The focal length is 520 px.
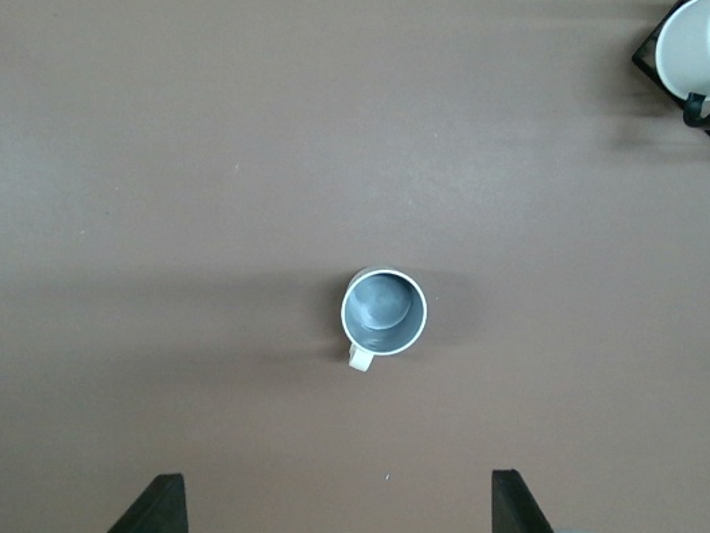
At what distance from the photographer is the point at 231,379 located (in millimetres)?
600

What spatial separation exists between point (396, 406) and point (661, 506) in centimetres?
35.6

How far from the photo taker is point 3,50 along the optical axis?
1.862 ft

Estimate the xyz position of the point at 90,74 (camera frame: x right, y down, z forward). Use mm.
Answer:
(-281, -204, 569)

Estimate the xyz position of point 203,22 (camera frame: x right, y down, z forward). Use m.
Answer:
(-0.159, -0.257, 0.563)

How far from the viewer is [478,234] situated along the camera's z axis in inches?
22.92

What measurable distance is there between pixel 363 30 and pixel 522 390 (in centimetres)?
44.1

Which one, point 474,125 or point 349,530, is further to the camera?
point 349,530

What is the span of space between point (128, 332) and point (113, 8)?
1.137 feet

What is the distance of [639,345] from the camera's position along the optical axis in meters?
0.592

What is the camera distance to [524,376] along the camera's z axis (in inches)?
23.52

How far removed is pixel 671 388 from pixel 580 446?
128 mm

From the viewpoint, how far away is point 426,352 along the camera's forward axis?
596mm

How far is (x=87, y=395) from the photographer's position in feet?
1.979

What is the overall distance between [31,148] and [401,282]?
42.7cm

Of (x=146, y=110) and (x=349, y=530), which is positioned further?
(x=349, y=530)

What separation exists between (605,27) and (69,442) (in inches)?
30.14

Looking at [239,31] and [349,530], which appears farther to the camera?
[349,530]

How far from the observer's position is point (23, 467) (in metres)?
0.611

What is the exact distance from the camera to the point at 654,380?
1.954 ft

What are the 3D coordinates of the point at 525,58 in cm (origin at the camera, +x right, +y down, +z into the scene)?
(18.5, -22.5, 56.3)
